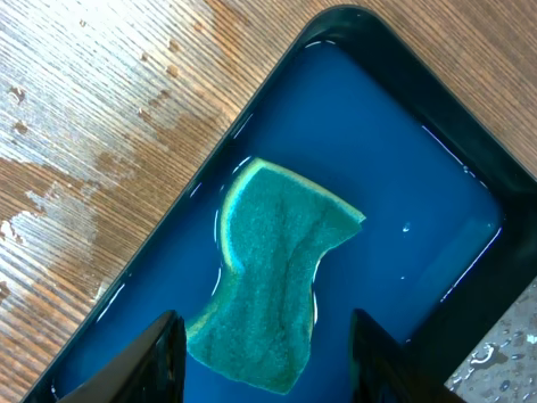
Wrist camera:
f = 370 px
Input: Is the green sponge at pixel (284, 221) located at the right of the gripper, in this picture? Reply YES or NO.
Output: YES
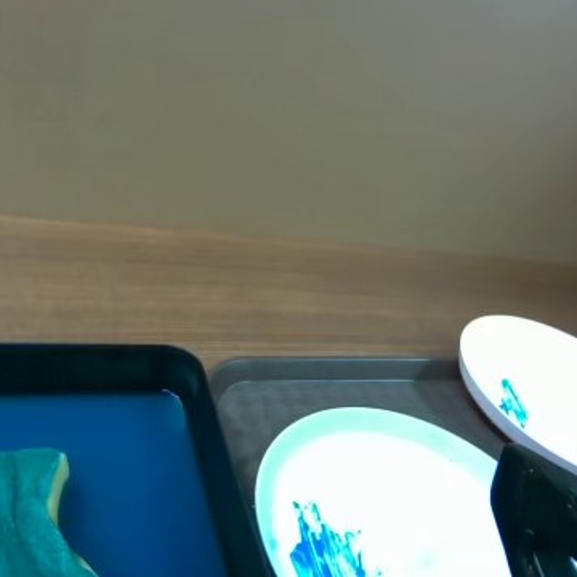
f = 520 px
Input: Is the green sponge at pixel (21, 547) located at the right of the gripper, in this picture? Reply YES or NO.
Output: NO
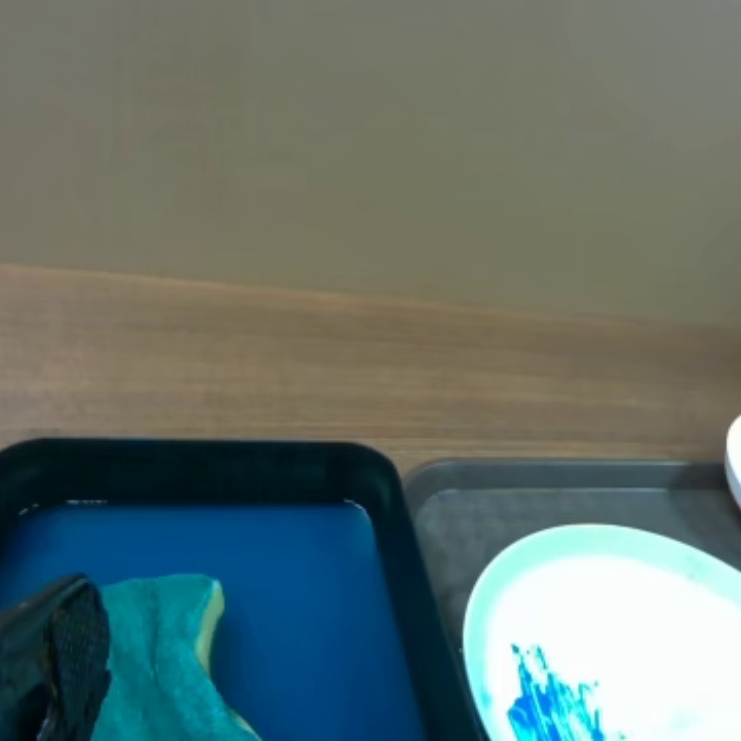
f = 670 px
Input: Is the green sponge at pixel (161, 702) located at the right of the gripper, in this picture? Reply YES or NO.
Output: NO
